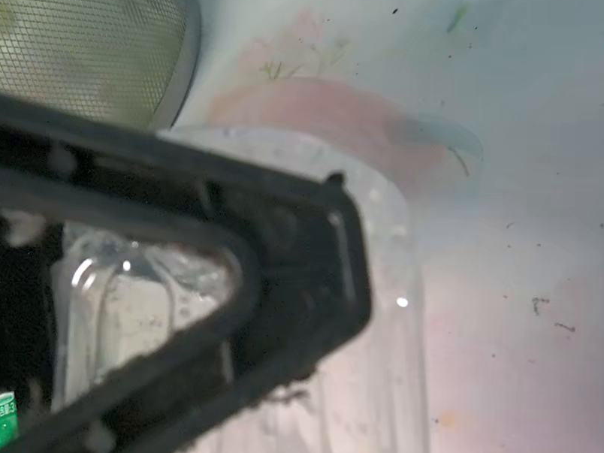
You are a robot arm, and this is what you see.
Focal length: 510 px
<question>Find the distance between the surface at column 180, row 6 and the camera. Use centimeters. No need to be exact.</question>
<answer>It's about 37 cm away.</answer>
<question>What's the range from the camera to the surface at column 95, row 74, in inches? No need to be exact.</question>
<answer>It's roughly 12 in from the lens.</answer>
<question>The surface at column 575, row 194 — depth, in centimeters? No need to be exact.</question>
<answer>23 cm or so.</answer>
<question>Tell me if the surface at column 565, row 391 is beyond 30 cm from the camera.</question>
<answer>nope</answer>
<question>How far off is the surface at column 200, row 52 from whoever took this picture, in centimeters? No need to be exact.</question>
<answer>The depth is 38 cm.</answer>
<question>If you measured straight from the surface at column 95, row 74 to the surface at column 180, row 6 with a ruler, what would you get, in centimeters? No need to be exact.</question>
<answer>Roughly 9 cm.</answer>
